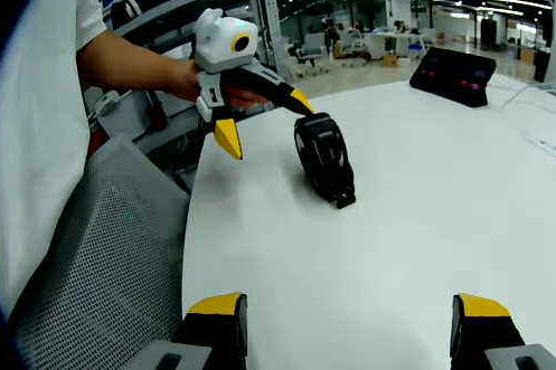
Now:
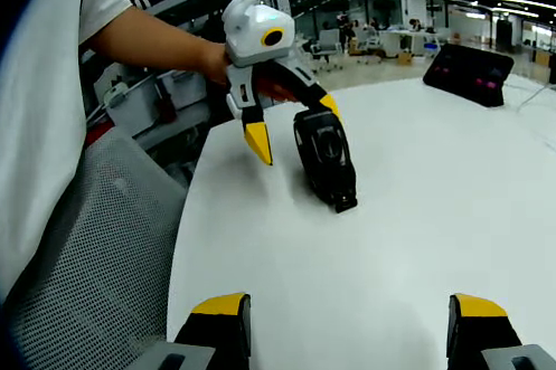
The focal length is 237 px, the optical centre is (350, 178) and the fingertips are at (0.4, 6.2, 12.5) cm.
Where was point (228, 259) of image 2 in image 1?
[238, 258]
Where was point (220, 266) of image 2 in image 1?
[231, 265]
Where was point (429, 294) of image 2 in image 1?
[426, 294]
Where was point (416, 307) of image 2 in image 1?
[414, 307]
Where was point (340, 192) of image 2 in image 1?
[340, 191]
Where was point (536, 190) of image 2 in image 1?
[520, 183]
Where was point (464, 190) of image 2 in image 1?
[453, 185]
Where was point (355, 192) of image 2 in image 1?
[354, 189]
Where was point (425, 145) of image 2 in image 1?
[415, 146]
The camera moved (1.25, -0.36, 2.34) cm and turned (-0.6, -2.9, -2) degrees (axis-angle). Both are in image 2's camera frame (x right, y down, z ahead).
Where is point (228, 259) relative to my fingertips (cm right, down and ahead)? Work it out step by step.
Match in image 1: (238, 258)
Lens distortion: too large to triangulate
Estimated depth ~ 20.3 cm
Right of the camera ~ -12.0 cm
Down from the camera ~ 8.0 cm
Offset = (right, down, depth) - fingertips = (-12.0, 8.0, 20.3) - (0.4, 6.2, 12.5) = (-12.4, 1.8, 7.8) cm
Is that point where the fingertips would close? no
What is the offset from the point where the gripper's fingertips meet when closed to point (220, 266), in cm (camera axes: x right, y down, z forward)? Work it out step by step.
Match in image 1: (231, 265)
Lens distortion: too large to triangulate
Estimated depth ~ 19.6 cm
Right of the camera ~ -12.7 cm
Down from the camera ~ 8.6 cm
Offset = (right, down, depth) - fingertips = (-12.7, 8.6, 19.6) - (0.4, 6.2, 12.5) = (-13.1, 2.4, 7.1) cm
Is that point where the fingertips would close? no
